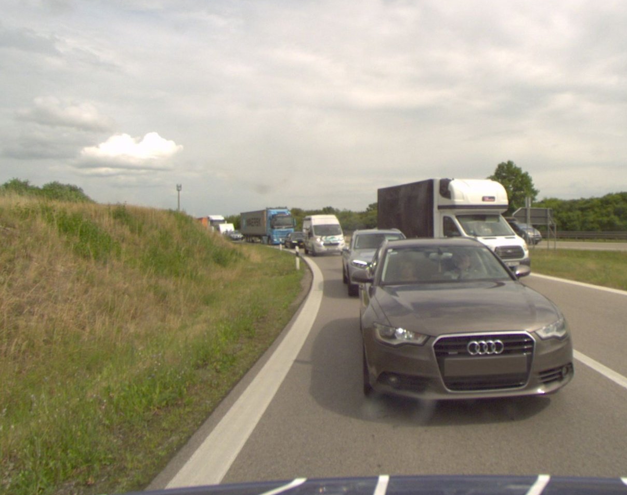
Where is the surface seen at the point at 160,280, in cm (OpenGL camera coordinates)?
(-404, -89, -1392)

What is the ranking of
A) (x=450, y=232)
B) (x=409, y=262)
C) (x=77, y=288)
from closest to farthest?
(x=409, y=262)
(x=77, y=288)
(x=450, y=232)

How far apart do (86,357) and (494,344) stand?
273 inches

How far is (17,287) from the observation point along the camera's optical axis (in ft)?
32.0

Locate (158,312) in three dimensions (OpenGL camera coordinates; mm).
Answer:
(-3406, -1492, -11663)

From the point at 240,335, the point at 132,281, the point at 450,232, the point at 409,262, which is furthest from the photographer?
the point at 450,232

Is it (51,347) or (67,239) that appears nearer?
(51,347)

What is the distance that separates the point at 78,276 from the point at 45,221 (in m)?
4.92

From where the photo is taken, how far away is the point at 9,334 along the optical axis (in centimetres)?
822

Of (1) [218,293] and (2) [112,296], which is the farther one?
(1) [218,293]

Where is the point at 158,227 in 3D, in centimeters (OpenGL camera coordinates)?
(-631, 89, -2143)

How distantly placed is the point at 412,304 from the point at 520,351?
1.35 metres

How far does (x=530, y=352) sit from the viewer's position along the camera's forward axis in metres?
3.53

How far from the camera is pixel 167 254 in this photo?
1899 centimetres

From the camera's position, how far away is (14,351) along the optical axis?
7.78 meters

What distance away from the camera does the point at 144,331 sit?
10456mm

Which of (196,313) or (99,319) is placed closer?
(99,319)

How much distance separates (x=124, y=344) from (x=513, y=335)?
769cm

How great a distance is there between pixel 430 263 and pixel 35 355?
622cm

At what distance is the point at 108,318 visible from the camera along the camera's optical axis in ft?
33.4

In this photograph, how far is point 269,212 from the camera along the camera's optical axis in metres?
53.9

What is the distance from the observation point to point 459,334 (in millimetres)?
3687

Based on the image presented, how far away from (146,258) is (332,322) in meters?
10.2
